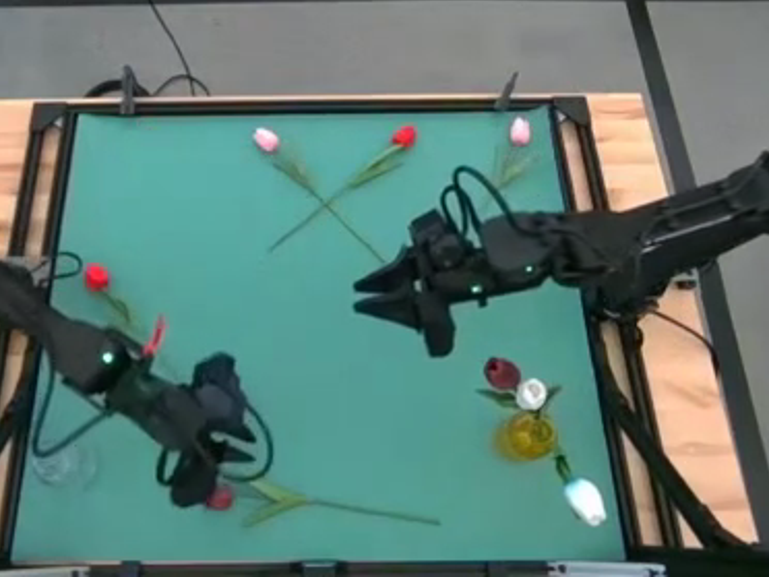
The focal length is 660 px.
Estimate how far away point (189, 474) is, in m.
0.76
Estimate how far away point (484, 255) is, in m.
0.72
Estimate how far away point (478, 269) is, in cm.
70.8
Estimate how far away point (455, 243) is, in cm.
67.3
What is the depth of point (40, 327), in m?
0.69
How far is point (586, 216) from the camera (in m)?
0.71
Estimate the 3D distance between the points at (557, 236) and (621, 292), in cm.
34.3
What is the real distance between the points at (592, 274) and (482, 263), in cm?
11.1
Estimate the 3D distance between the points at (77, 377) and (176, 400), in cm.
11.2
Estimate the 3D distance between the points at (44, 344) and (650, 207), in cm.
65.6
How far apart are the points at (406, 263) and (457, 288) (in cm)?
7.5
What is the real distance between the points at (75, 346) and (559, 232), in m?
0.51
